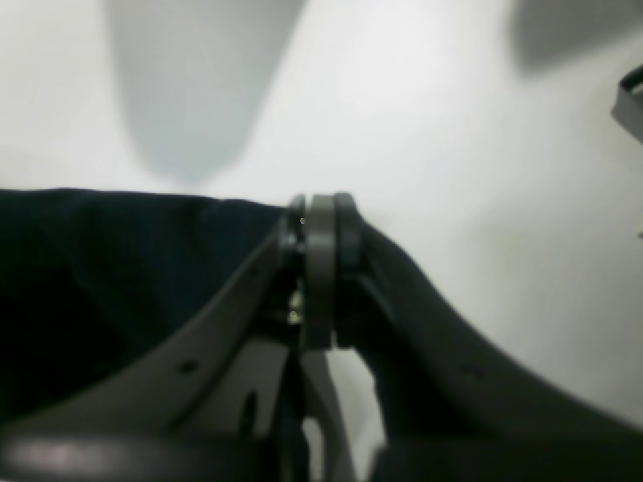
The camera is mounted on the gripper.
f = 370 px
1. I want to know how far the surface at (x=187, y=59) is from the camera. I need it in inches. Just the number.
8.1
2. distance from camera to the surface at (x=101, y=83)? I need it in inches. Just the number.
8.2
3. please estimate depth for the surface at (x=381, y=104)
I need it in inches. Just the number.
7.9
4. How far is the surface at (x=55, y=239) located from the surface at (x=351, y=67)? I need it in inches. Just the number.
7.0
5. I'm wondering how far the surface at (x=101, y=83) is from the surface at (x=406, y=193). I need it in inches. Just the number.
7.1
